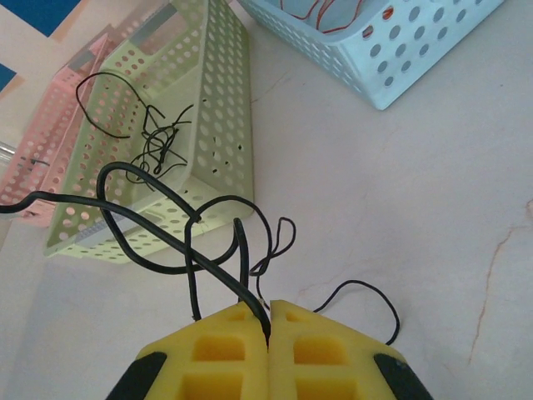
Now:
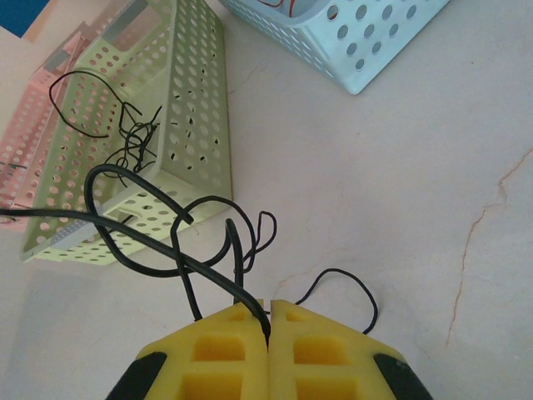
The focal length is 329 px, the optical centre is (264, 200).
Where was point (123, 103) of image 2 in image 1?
[147, 106]
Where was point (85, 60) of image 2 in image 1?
[111, 62]
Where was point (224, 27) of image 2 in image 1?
[249, 36]
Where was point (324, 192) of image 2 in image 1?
[347, 205]
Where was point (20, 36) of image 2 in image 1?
[47, 35]
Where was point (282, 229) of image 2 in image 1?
[303, 237]
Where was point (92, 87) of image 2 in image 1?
[116, 89]
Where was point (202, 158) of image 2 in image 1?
[226, 163]
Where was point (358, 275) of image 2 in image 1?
[381, 288]
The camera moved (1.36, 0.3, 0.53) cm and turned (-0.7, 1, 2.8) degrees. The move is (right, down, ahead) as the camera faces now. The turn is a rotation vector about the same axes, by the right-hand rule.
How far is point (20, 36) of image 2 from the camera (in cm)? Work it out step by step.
In image 1: (47, 35)
Lens distortion: small
Without the rotation = (47, 35) rotated by (0.7, -1, -2.8) degrees = (29, 39)
Shift in x = 29 - 20 = 9 px, too small to triangulate
Depth by eye ≈ 54.3 cm
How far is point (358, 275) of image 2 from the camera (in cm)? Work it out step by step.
In image 1: (381, 288)
Lens distortion: small
Without the rotation = (381, 288) rotated by (0.7, -1, -2.8) degrees = (378, 278)
Shift in x = 378 - 358 = 20 px
Pixels from centre = 378 - 264 = 114 px
Depth = (focal length · move right - pixels from centre · move ahead) / shift = (329 · 1.36 - 114 · 0.53) / 20 = (447.44 - 60.42) / 20 = 387.02 / 20 = 19.4 cm
